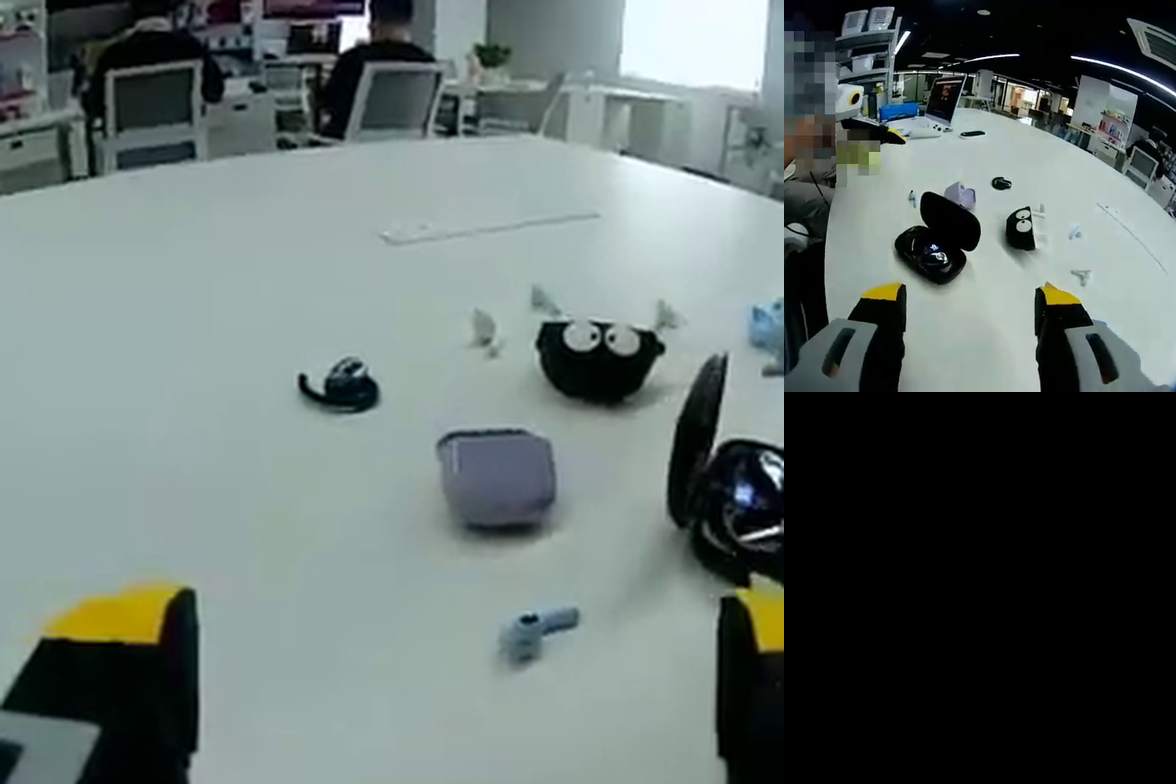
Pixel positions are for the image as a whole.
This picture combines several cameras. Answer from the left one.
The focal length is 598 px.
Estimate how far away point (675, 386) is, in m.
0.35
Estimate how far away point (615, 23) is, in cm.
536.9
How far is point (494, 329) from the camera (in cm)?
39.4
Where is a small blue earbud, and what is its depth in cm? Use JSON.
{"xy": [535, 632], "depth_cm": 18.1}
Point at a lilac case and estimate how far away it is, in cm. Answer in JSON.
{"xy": [497, 473], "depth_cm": 23.8}
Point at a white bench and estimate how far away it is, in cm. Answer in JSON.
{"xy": [106, 312], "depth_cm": 41.0}
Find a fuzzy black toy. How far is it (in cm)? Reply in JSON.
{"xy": [597, 357], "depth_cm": 32.8}
